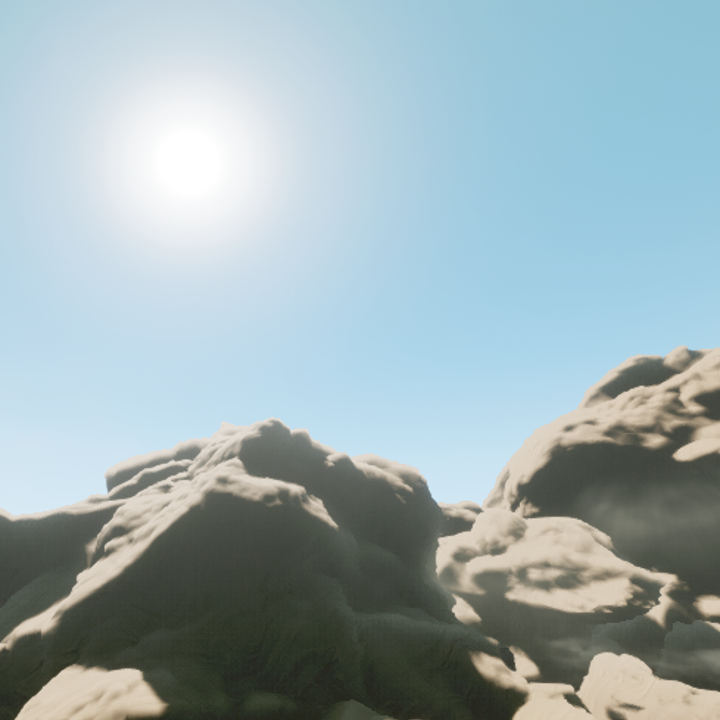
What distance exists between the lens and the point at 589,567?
72.6 m

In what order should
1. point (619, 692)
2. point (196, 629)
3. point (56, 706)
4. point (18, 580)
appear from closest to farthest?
point (56, 706) < point (196, 629) < point (18, 580) < point (619, 692)

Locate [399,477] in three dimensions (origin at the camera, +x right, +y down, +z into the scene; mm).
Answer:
(5734, 18540, 68523)

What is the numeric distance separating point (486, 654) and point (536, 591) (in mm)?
38488

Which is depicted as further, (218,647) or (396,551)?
(396,551)

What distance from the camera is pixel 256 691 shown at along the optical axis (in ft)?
99.4

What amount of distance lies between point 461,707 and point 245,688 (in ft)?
58.6

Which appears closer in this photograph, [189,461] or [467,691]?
[467,691]

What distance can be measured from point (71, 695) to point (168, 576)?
41.8ft

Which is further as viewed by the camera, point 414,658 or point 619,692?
point 619,692

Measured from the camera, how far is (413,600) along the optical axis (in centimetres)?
5307

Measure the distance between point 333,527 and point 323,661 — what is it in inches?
550

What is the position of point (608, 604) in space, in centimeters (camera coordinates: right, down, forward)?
(3466, 3519, 6428)

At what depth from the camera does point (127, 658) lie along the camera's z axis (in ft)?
96.6

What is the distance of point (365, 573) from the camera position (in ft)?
163

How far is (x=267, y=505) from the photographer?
139 feet

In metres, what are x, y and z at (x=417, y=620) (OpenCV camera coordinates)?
(5.82, 27.41, 45.97)

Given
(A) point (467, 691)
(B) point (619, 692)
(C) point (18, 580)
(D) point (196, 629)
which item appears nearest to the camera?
(D) point (196, 629)

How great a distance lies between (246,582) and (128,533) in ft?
42.8

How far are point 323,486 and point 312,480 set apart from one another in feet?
5.08

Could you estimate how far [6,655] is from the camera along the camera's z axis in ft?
104

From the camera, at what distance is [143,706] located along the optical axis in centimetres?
2429

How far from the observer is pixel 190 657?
31.1m
